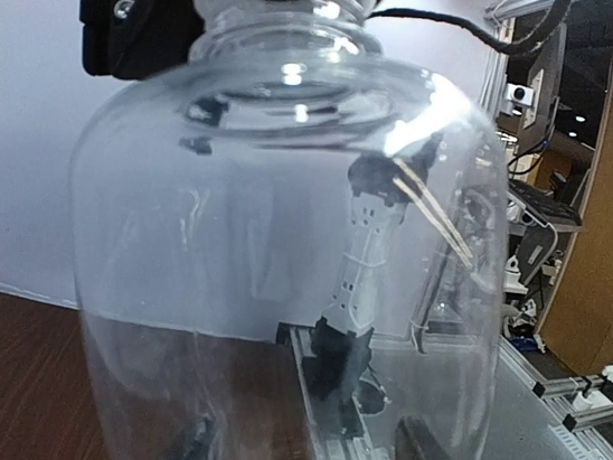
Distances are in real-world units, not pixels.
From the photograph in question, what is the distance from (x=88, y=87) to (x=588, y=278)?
3032 millimetres

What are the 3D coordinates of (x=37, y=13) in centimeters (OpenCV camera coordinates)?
(-50.9, -41.6, 51.0)

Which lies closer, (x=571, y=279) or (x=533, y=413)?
(x=533, y=413)

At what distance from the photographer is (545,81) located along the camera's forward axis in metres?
0.559

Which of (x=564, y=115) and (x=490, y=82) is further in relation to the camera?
(x=564, y=115)

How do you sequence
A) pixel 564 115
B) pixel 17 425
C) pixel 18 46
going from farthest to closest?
pixel 564 115, pixel 18 46, pixel 17 425

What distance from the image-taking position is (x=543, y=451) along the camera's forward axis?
18.60 inches

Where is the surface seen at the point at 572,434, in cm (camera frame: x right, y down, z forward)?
(50.2, 38.0, 51.4)

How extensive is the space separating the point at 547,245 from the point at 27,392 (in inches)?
63.87

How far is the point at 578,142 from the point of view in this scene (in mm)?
3584

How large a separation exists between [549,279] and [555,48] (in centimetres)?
375.8

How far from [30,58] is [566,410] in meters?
1.270

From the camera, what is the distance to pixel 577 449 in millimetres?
475

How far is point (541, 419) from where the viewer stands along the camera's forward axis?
561 mm

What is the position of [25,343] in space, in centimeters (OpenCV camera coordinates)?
(-46.5, 18.4, 48.4)

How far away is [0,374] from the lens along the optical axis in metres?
0.399

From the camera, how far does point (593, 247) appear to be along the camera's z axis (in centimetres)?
223.7

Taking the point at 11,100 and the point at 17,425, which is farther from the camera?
the point at 11,100

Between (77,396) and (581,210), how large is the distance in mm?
3192

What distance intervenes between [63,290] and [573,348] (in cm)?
300.9

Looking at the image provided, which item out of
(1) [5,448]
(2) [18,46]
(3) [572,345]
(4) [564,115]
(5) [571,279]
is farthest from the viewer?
(4) [564,115]

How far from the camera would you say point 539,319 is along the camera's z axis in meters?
2.652

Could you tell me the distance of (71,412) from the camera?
0.393 m
